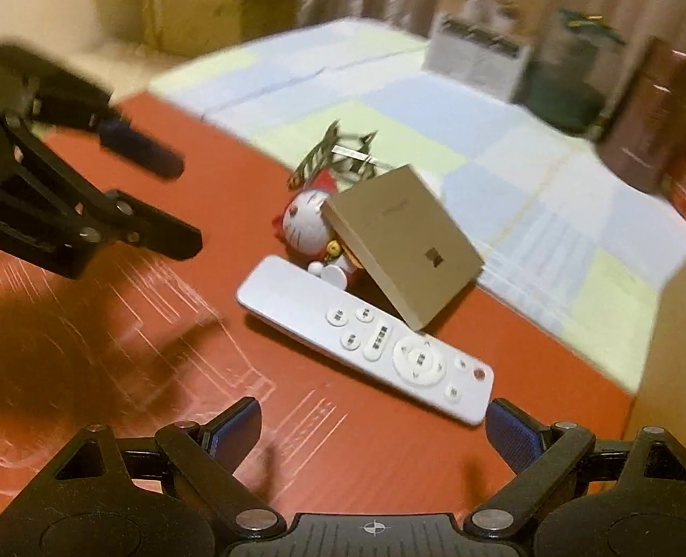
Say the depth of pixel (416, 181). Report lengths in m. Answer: 0.258 meters
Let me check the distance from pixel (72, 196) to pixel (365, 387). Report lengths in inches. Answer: 6.2 inches
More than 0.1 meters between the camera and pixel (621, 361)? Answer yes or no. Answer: Yes
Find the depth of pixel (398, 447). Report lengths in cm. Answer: 18.0 centimeters
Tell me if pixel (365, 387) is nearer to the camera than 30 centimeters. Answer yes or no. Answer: Yes
